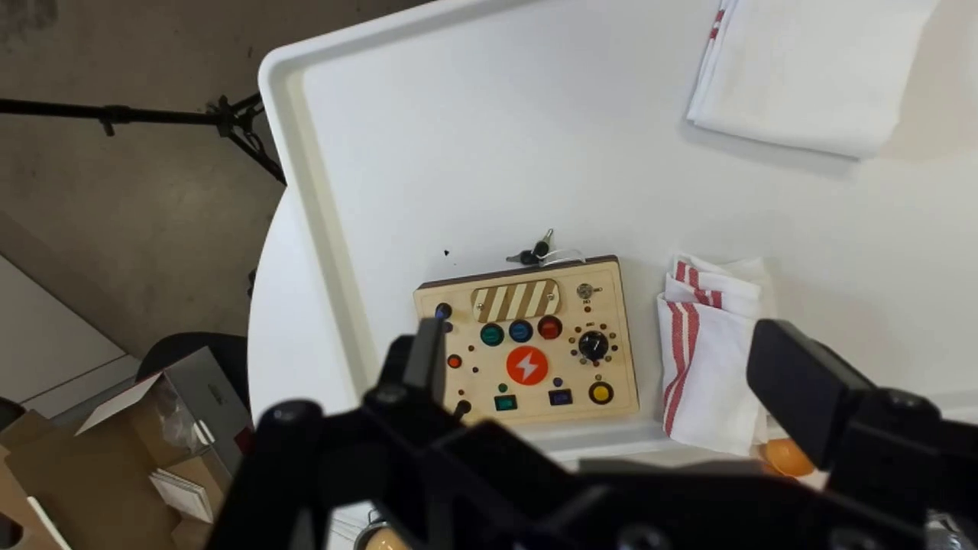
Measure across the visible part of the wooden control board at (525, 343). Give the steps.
True size ≈ 15.3 cm
Edge pixels: (515, 270), (537, 422)
Size in pixels = √((537 − 515)² + (422 − 270)²) = 154 px
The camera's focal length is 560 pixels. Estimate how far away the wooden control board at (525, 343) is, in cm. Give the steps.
Distance from the camera = focal length × true size ÷ size in pixels = 560 × 15.3 ÷ 154 = 55.6 cm
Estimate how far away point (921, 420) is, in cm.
11.1
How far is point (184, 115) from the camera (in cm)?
103.8
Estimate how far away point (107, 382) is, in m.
1.621
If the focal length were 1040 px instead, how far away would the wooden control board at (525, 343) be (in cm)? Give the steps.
Distance from the camera = focal length × true size ÷ size in pixels = 1040 × 15.3 ÷ 154 = 103.3 cm
